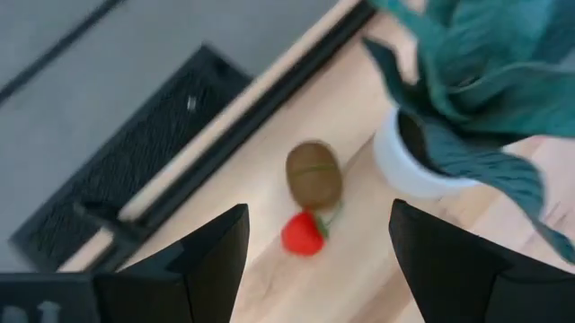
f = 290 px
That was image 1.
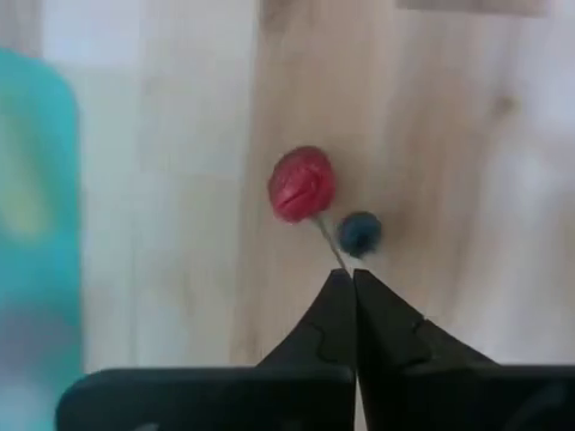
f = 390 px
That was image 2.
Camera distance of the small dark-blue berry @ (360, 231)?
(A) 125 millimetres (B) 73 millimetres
A
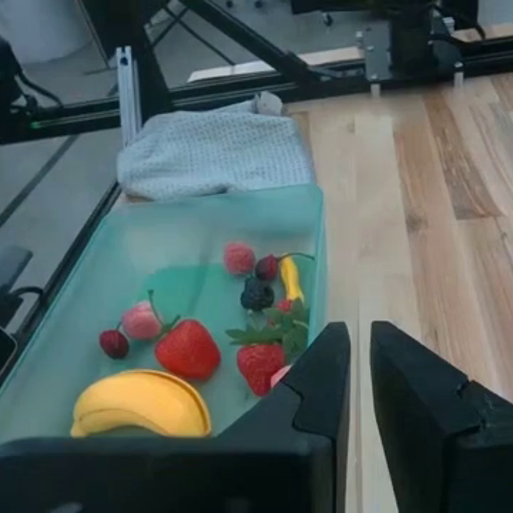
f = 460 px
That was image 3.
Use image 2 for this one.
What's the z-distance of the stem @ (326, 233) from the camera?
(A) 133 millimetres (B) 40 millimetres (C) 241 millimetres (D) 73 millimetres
A
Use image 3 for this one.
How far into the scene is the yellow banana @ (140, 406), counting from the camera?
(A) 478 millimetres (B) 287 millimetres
B
